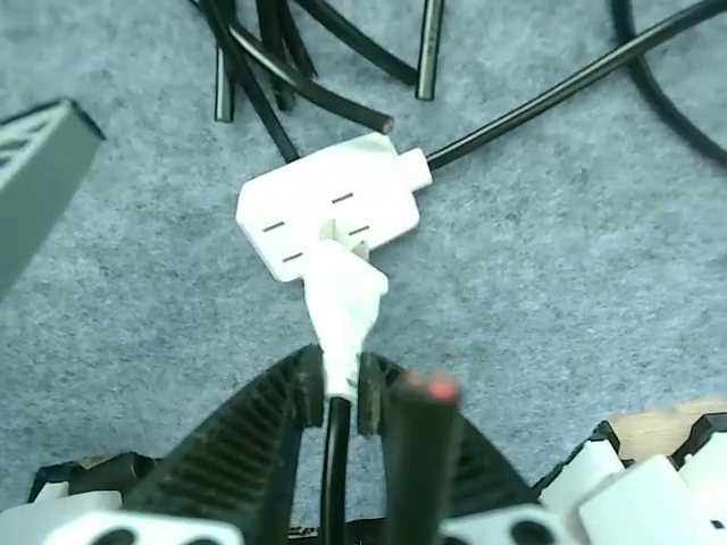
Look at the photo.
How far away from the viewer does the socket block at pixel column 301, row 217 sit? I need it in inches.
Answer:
It's roughly 5.8in from the lens.
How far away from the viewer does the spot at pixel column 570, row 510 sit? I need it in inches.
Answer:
It's roughly 8.1in from the lens.
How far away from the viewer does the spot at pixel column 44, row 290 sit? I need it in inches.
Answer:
It's roughly 6.9in from the lens.
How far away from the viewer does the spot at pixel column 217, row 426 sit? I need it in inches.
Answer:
It's roughly 3.9in from the lens.
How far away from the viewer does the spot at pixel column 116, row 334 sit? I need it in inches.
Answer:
It's roughly 7.3in from the lens.
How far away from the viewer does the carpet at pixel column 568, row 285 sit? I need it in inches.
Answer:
It's roughly 7.2in from the lens.
